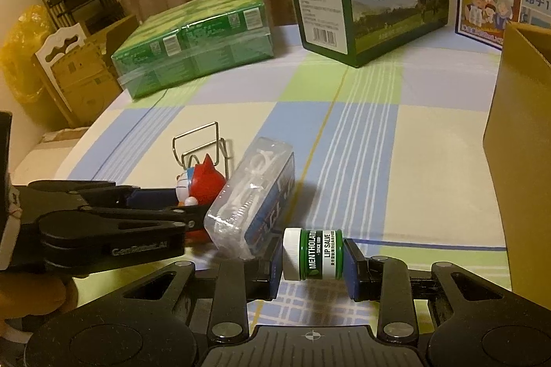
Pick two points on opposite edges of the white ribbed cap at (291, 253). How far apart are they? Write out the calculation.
Actual size ≈ 2.5 cm
Opposite edges: (291, 280), (292, 227)
Size in the image = √((292 − 291)² + (280 − 227)²) = 53 px
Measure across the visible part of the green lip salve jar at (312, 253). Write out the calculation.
Actual size ≈ 2.4 cm
Opposite edges: (312, 230), (312, 278)
Size in the image = 278 − 230 = 48 px
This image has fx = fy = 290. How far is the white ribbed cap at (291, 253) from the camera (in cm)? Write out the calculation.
Distance from the camera = focal length × actual size / size in the image = 290 × 2.5 / 53 = 13.7 cm
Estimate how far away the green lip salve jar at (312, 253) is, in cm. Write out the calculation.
Distance from the camera = focal length × actual size / size in the image = 290 × 2.4 / 48 = 14.5 cm
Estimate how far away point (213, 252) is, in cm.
22.4
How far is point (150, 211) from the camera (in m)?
0.16
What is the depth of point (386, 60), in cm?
39.4
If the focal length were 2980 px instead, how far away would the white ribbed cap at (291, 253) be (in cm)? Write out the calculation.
Distance from the camera = focal length × actual size / size in the image = 2980 × 2.5 / 53 = 140.6 cm
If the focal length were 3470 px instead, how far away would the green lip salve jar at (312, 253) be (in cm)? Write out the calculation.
Distance from the camera = focal length × actual size / size in the image = 3470 × 2.4 / 48 = 173.5 cm
